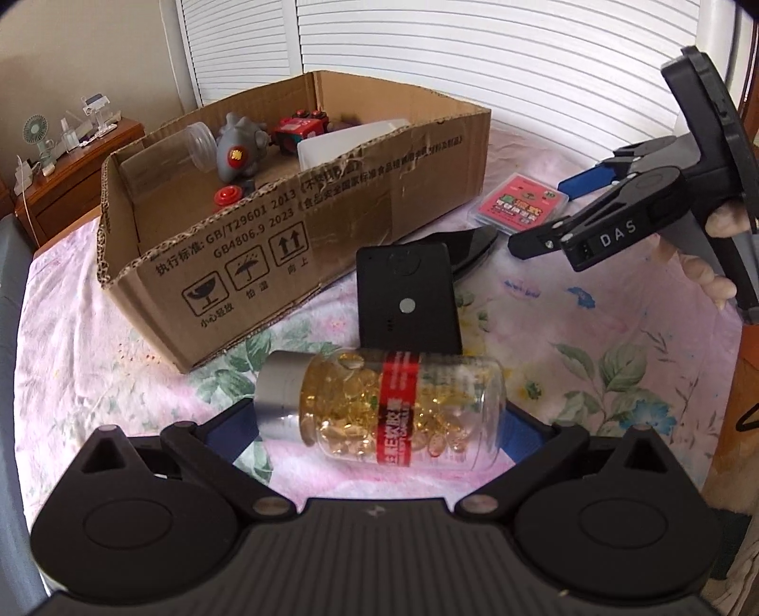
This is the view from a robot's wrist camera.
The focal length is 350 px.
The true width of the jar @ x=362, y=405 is 43 millimetres.
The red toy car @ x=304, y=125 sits 281 millimetres from the camera.
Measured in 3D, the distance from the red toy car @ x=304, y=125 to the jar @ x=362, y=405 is 267 millimetres.
